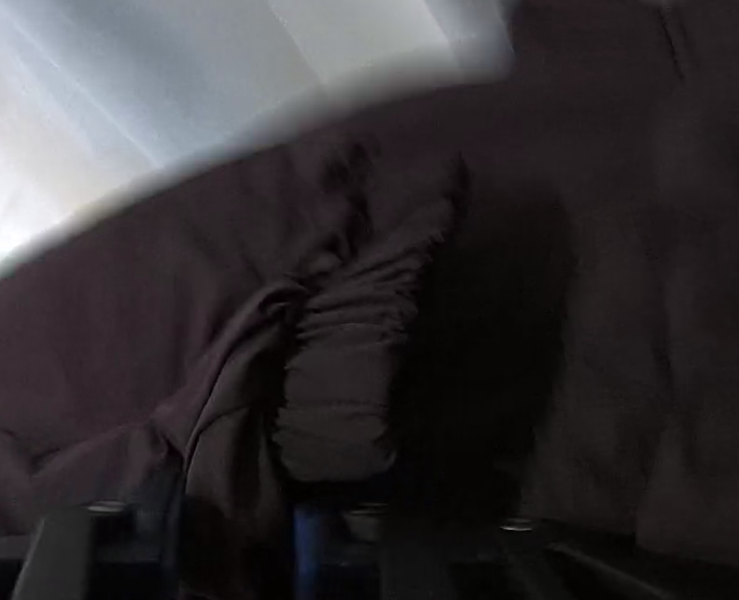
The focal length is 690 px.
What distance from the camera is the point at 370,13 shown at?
32.8cm

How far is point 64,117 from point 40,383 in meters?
0.303

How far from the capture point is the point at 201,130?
40.1 centimetres

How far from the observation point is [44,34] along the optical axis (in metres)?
0.355

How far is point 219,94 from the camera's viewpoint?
379 millimetres

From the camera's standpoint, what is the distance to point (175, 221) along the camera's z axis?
182mm

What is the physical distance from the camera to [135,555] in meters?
0.084

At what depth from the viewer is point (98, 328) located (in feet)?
0.557

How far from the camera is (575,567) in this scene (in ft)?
0.269

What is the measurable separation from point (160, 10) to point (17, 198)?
221 mm

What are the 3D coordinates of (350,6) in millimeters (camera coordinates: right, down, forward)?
(-5, -146, 327)

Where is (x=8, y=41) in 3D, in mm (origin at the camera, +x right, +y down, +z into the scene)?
(-210, -161, 359)

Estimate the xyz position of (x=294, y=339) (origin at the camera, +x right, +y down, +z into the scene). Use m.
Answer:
(-0.016, 0.008, 0.144)

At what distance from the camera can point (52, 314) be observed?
0.174 m
